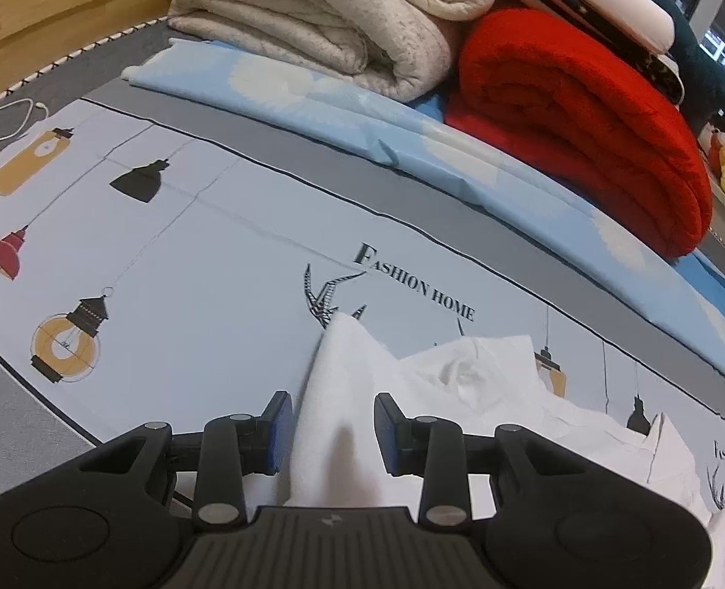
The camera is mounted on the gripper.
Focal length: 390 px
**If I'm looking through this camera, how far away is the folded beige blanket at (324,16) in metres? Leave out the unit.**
0.498

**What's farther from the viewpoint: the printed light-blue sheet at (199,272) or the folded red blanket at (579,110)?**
folded red blanket

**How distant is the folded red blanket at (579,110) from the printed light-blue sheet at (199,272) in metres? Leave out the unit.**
0.555

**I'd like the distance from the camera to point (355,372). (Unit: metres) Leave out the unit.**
0.252

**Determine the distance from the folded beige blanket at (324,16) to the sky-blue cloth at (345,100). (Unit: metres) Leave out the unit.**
0.167

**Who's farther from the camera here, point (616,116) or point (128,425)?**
point (616,116)

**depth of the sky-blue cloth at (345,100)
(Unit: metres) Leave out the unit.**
0.502

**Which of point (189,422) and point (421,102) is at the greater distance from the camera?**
point (421,102)

